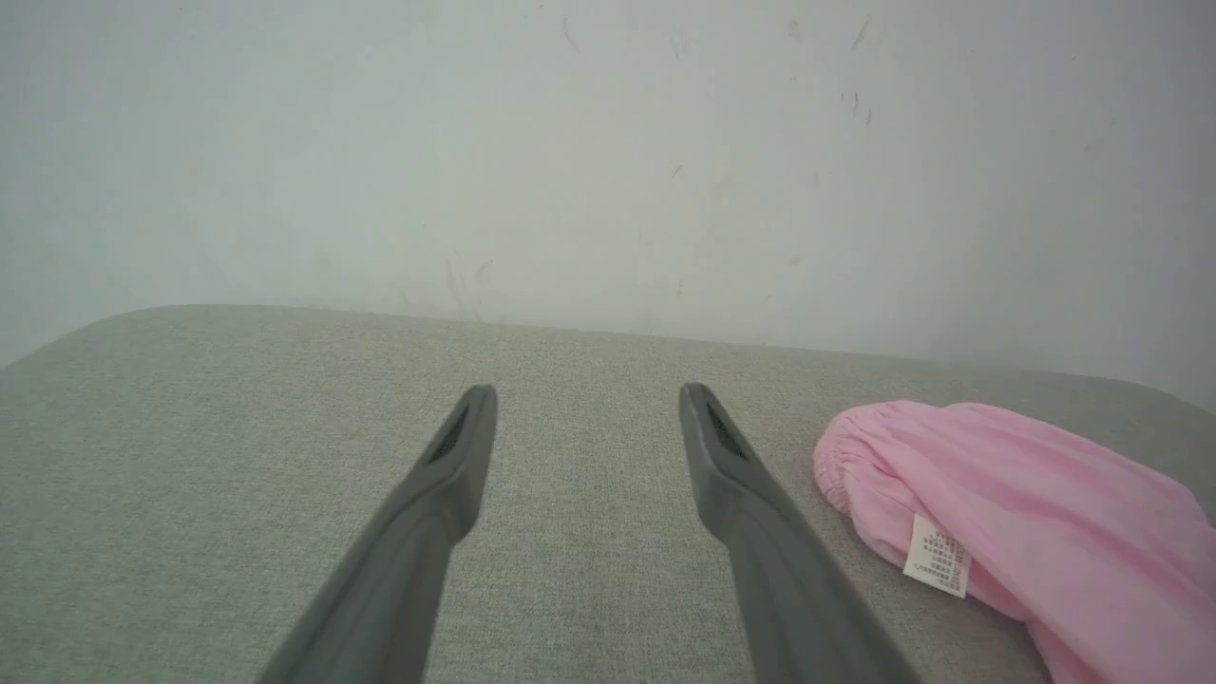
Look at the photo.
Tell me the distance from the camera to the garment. 18.7 cm.
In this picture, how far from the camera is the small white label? 19.4 cm.
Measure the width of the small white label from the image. 2.7 cm.
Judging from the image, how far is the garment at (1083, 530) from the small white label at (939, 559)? 6.2 cm.
